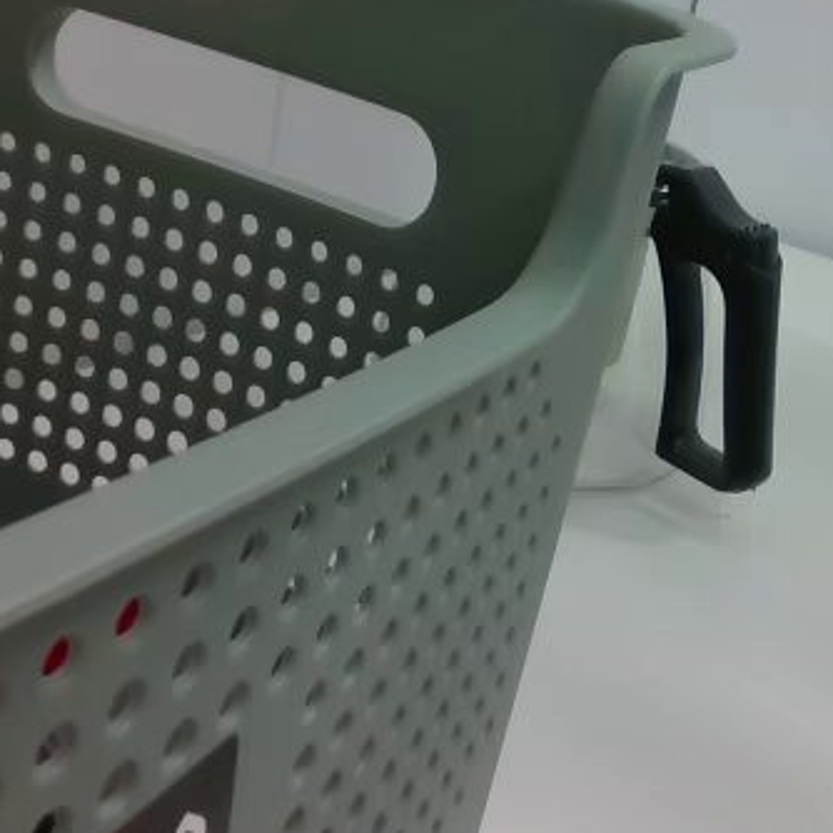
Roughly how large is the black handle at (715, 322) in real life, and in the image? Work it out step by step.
Real span ≈ 10.5 cm
Edges: (715, 173), (715, 487)
Apparent span = 487 - 173 = 314 px
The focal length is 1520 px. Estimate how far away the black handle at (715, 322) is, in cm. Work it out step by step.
Distance = focal length × real span / apparent span = 1520 × 10.5 / 314 = 50.8 cm
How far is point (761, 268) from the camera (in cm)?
48.3
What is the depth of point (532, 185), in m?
0.32
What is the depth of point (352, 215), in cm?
34.9
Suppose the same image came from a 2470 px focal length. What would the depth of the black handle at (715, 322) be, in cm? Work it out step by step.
Distance = focal length × real span / apparent span = 2470 × 10.5 / 314 = 82.6 cm
